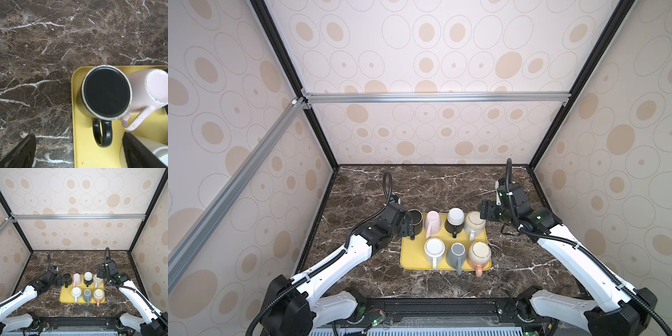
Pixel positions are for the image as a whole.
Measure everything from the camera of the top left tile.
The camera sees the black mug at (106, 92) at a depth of 0.154 m.
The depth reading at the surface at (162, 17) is 0.353 m.
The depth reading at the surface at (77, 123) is 0.225 m.
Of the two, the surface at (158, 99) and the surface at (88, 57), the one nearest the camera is the surface at (158, 99).
